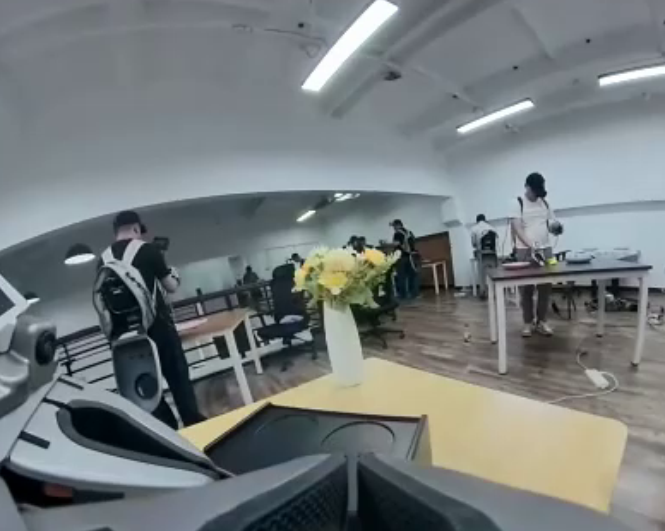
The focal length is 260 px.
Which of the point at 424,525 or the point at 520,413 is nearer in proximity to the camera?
the point at 424,525

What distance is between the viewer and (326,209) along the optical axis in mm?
5337

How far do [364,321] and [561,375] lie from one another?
7.463 ft

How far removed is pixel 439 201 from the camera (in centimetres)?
558.5

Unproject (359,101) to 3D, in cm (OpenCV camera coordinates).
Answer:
(35.1, -242.4, 371.9)

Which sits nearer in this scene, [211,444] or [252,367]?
[211,444]

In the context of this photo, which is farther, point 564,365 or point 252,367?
point 252,367

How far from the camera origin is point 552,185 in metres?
3.598

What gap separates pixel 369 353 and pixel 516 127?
15.231 ft

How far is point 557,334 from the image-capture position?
6.518 feet

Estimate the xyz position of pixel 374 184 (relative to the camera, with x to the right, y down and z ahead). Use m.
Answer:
(0.672, -1.354, 4.336)

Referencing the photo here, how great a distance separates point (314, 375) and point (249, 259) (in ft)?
9.490

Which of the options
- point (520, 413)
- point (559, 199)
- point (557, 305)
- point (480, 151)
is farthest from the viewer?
point (480, 151)

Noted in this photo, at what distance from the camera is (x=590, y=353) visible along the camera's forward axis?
1.475 m

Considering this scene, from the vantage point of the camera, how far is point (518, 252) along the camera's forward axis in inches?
87.71

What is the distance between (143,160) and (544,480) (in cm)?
375.8

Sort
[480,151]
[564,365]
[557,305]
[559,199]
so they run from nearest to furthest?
1. [564,365]
2. [557,305]
3. [559,199]
4. [480,151]

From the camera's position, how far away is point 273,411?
31.1 centimetres

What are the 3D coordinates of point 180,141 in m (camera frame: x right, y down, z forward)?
(-1.771, -1.539, 2.902)

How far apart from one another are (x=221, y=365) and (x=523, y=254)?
11.585ft

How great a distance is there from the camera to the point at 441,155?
5.235 m

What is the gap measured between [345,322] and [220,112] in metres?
3.658

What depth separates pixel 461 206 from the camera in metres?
5.077
